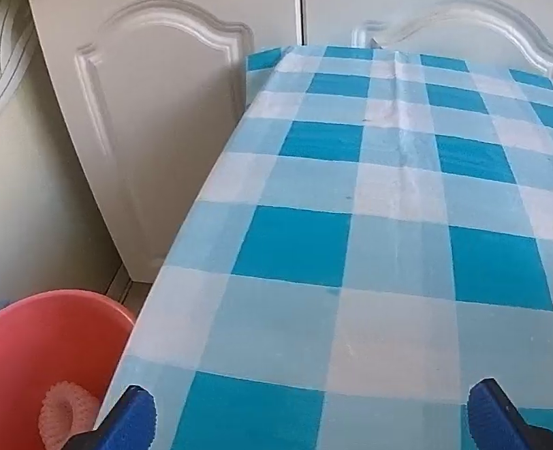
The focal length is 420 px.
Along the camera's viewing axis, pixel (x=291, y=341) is 17.8 centimeters out.
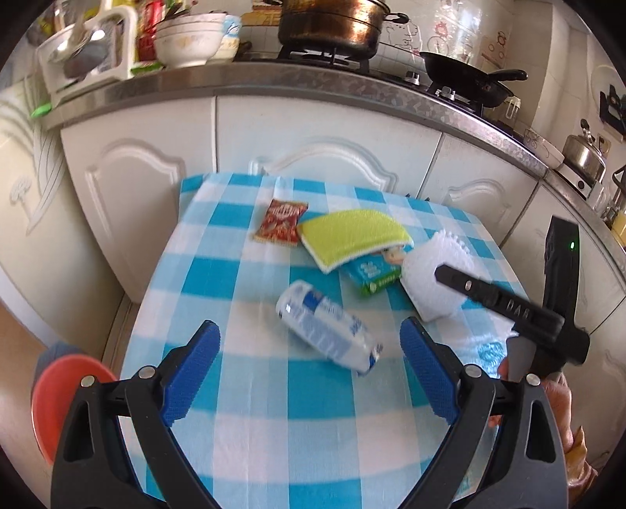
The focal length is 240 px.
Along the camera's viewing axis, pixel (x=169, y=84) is 25.2 centimeters out.
